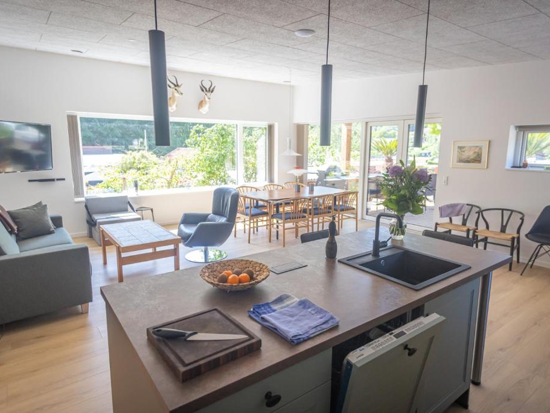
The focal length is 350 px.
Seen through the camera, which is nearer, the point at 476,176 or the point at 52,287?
the point at 52,287

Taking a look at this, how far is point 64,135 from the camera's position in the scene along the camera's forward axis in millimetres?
5408

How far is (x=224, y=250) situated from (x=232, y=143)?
306cm

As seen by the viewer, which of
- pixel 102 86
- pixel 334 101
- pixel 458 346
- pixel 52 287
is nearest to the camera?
pixel 458 346

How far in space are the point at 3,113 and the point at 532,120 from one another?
23.3 ft

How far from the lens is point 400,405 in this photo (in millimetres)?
1503

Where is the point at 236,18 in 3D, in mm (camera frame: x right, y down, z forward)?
(-352, -1739, 3264)

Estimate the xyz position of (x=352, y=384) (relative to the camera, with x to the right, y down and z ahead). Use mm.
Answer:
(261, 601, 1195)

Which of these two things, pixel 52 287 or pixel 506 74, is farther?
pixel 506 74

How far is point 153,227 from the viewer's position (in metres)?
4.46

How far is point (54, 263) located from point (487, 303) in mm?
3268

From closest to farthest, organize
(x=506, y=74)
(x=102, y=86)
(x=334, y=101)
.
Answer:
(x=506, y=74) → (x=102, y=86) → (x=334, y=101)

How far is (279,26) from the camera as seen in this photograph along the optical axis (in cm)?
348

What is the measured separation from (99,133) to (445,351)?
5.92m

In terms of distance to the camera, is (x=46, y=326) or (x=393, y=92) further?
(x=393, y=92)

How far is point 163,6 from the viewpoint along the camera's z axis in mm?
2984

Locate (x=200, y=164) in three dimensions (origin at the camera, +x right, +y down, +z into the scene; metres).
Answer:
(-1.51, -0.85, 7.11)

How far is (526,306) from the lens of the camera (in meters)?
3.47

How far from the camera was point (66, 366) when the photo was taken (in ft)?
8.20

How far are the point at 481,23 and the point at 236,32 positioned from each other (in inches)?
92.0

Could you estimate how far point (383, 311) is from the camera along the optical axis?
5.10 ft

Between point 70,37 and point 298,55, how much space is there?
2.77m

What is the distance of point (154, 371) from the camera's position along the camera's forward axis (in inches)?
44.4
